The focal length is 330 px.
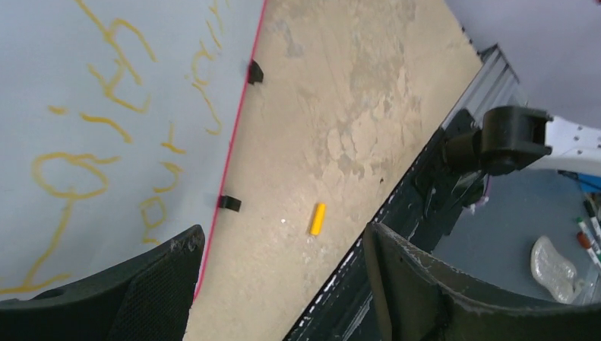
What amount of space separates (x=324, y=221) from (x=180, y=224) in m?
0.20

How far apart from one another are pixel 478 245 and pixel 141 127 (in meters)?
0.56

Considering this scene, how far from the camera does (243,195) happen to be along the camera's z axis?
38.6cm

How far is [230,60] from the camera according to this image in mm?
333

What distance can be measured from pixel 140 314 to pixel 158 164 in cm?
17.1

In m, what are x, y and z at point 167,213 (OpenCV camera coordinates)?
(-0.104, 0.034, 0.257)

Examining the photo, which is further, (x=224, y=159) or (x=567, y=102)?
(x=567, y=102)

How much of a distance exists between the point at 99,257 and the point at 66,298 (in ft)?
0.49

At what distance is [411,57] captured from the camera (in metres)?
0.55

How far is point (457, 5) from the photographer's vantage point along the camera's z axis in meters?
0.65

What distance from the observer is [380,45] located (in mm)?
523

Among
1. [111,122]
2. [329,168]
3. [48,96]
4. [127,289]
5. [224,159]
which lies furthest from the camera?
[329,168]

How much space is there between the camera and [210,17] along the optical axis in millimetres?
285

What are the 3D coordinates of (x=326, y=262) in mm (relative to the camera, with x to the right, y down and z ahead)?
(34, 120, 423)

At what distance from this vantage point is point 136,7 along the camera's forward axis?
7.94 inches

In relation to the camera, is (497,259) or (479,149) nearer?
(479,149)

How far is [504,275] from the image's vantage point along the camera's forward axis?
22.67 inches

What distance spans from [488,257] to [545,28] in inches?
17.00

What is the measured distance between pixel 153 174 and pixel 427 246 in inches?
16.36

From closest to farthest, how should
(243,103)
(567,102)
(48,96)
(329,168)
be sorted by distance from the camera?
1. (48,96)
2. (243,103)
3. (329,168)
4. (567,102)

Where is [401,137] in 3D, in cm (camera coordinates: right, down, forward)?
(16.1, -5.2, 51.6)

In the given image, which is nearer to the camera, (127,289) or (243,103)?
(127,289)

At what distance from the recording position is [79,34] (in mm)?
166
